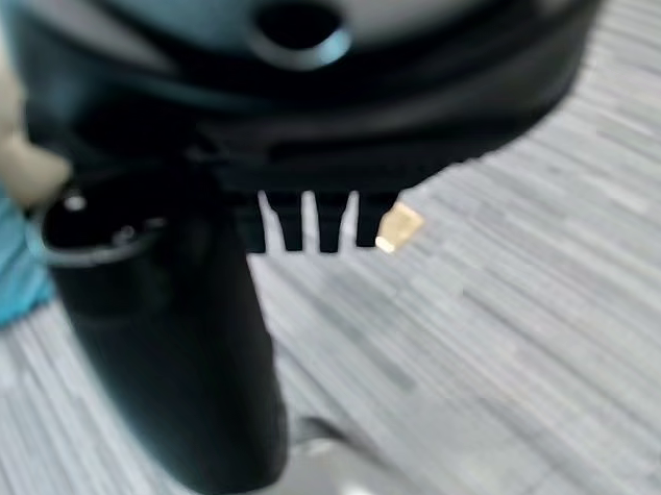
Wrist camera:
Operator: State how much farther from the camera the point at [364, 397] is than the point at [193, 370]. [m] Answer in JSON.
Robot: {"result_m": 0.474}
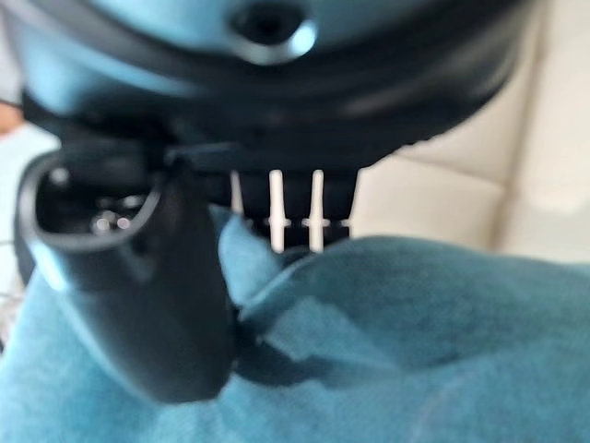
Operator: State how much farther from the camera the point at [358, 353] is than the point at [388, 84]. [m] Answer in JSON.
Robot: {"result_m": 0.039}
